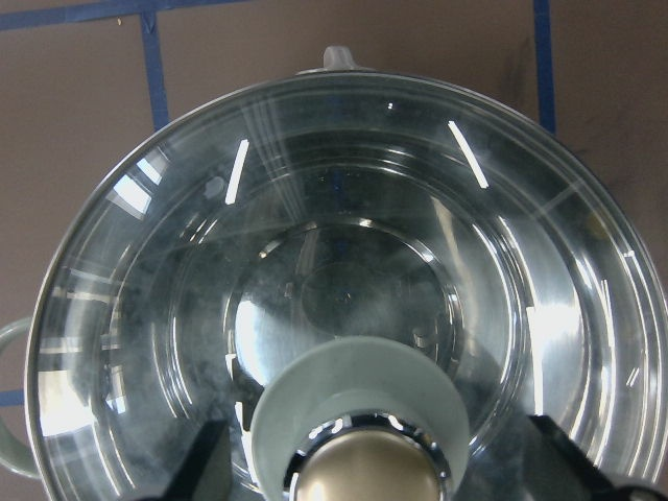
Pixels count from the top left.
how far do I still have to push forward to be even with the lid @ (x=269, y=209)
Approx. 0.082 m.
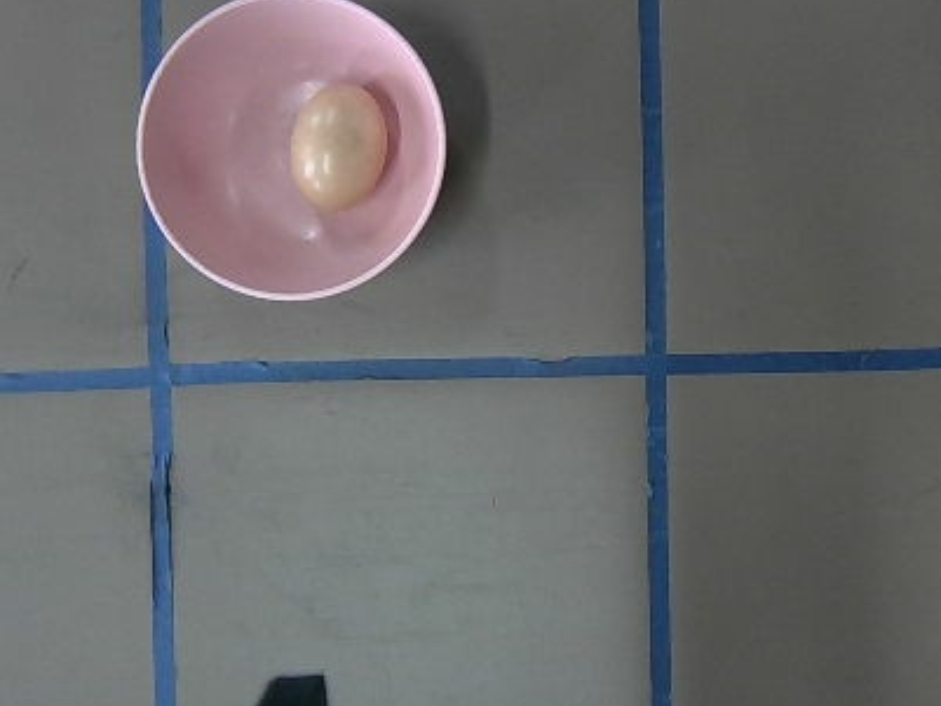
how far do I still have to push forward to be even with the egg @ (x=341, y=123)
Approx. 0.341 m.
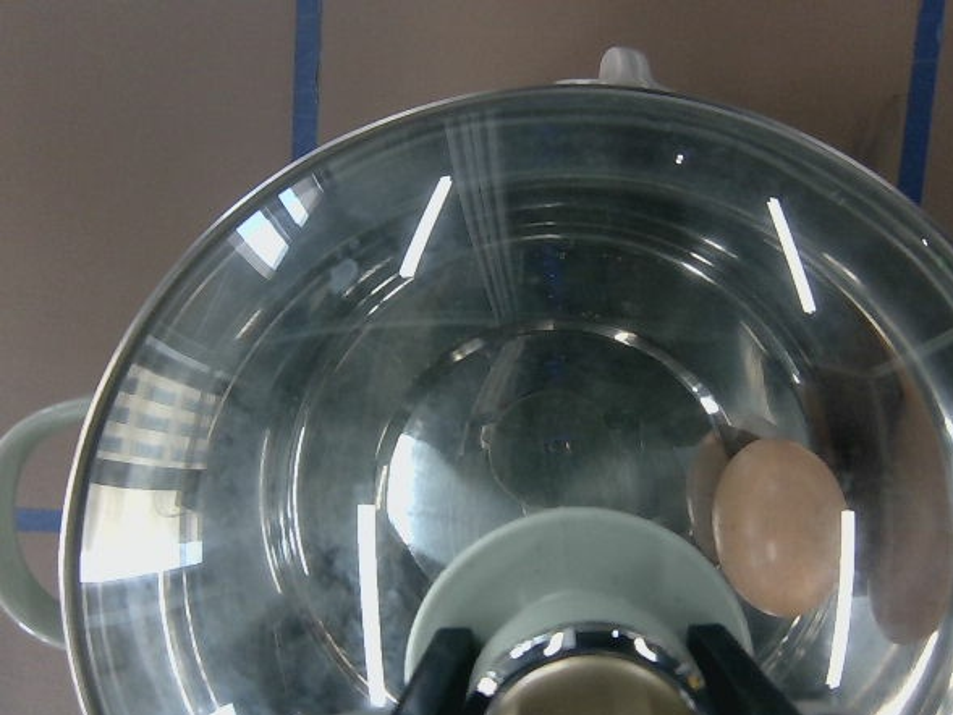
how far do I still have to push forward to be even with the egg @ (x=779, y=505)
Approx. 0.078 m.
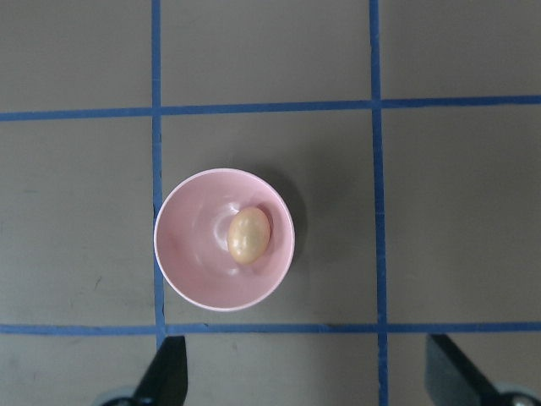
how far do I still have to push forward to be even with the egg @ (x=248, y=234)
Approx. 0.232 m.
